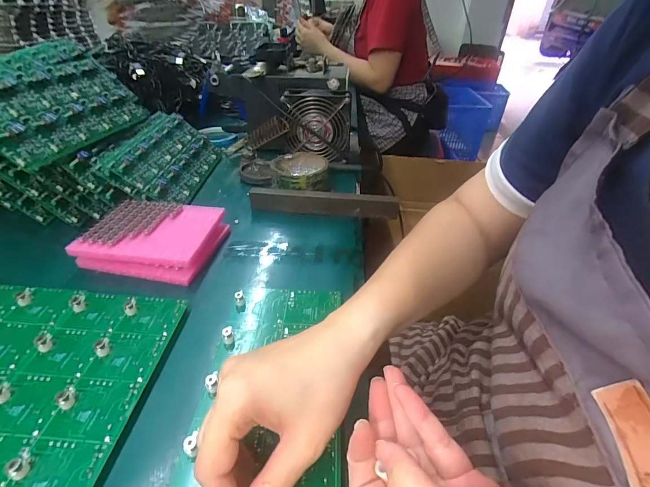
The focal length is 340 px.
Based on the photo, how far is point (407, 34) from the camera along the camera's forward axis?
1109 mm

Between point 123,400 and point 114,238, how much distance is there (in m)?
0.20

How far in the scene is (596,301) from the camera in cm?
16.4

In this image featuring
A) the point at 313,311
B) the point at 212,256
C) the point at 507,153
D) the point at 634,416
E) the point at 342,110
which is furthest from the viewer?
the point at 342,110

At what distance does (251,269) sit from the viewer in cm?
41.2

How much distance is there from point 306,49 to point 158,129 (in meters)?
0.81

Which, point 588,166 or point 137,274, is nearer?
point 588,166

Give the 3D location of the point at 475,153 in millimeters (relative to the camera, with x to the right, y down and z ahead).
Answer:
(993, -592, 2258)

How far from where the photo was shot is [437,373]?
1.263 feet

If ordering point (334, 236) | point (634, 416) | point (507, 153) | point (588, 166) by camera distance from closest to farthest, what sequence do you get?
point (634, 416)
point (588, 166)
point (507, 153)
point (334, 236)

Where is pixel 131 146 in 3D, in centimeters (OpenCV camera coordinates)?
(-28.1, -14.0, 49.7)

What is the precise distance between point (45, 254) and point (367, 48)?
1.05 metres

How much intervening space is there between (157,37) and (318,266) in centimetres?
130.5

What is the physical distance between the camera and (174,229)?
41.6 centimetres

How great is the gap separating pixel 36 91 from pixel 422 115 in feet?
3.55

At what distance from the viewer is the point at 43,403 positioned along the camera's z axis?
10.17 inches

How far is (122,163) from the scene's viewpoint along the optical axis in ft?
1.51

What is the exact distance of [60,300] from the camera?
0.34 metres

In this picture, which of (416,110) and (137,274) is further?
(416,110)

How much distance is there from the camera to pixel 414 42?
1095mm

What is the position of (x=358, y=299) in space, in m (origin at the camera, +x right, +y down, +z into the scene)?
(0.025, 0.042, 0.255)

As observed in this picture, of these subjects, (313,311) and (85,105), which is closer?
(313,311)

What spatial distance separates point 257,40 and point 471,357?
1.03 m
